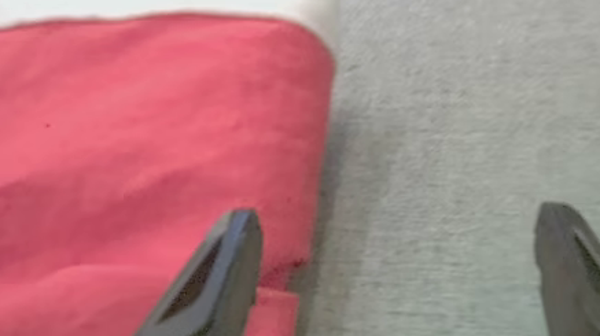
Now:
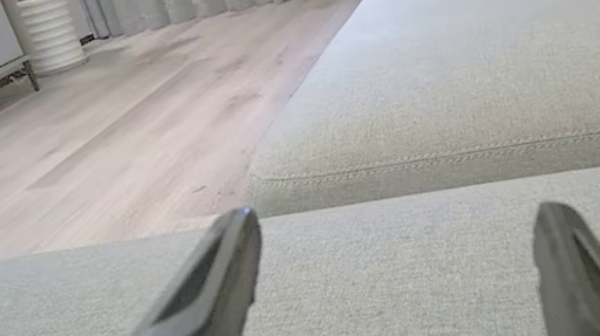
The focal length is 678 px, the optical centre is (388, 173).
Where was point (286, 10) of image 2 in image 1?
out of view
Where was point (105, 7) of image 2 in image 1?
out of view
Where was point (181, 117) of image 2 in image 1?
out of view
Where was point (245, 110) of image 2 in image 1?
out of view
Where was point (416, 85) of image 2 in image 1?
out of view
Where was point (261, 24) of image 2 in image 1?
out of view
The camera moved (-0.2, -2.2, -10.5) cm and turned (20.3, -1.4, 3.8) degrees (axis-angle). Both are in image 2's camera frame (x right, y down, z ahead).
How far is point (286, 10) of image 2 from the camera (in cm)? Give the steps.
Match in image 1: out of view, so can't triangulate
Depth ≈ 343.3 cm
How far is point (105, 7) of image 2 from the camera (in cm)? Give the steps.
Match in image 1: out of view, so can't triangulate
Depth ≈ 388.0 cm
